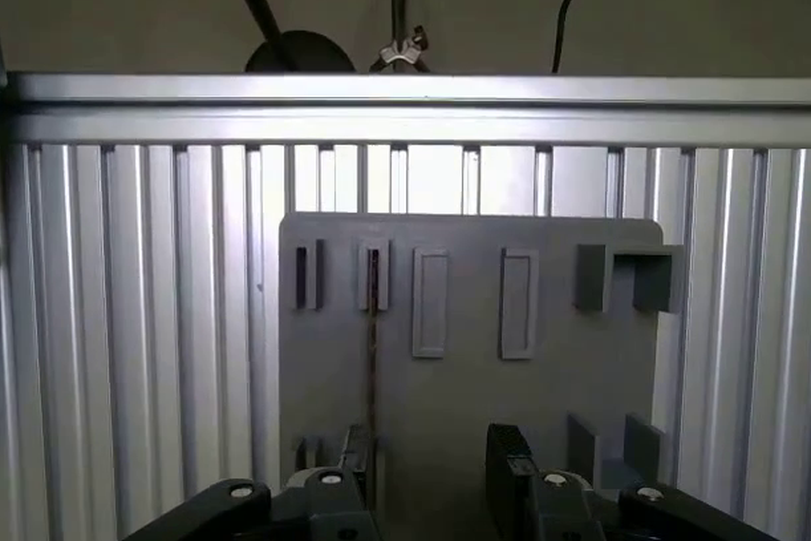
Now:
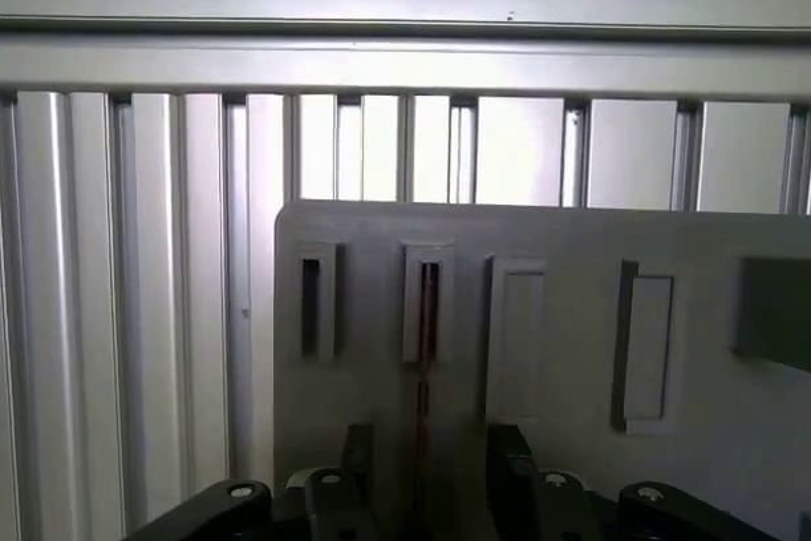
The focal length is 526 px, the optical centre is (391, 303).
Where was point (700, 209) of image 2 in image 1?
[552, 215]
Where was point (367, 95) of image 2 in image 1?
[336, 145]
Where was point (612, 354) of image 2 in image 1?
[495, 308]
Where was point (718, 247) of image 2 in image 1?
[561, 239]
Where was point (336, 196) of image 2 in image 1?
[318, 209]
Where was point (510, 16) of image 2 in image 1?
[426, 94]
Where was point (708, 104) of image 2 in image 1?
[555, 148]
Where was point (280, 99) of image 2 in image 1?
[282, 148]
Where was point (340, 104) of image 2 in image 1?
[320, 151]
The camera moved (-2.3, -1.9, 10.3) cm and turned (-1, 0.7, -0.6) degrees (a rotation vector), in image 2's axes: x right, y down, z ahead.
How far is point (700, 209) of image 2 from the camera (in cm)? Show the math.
In image 1: (552, 215)
Lens distortion: small
With the camera's turn undone = (552, 215) rotated by (1, -0.7, 0.6) degrees = (546, 208)
Parallax in x = 546 - 700 = -154 px
Pixels from centre = 546 - 391 = 155 px
Depth = (focal length * move right - pixels from centre * move ahead) / parallax = (526 * (-2.3) - 155 * 10.3) / (-154) = (-1209.8 - 1596.5) / (-154) = -2806.3 / (-154) = 18.2 cm
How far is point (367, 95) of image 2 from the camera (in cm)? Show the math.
In image 1: (336, 145)
Lens distortion: small
With the camera's turn undone = (336, 145) rotated by (1, -0.7, 0.6) degrees = (331, 134)
Parallax in y = 134 - 95 = 39 px
Pixels from centre = 134 - 303 = -169 px
Depth = (focal length * move down - pixels from centre * move ahead) / parallax = (526 * (-1.9) - (-169) * 10.3) / 39 = (-999.4 - (-1740.7)) / 39 = 741.3 / 39 = 19.0 cm
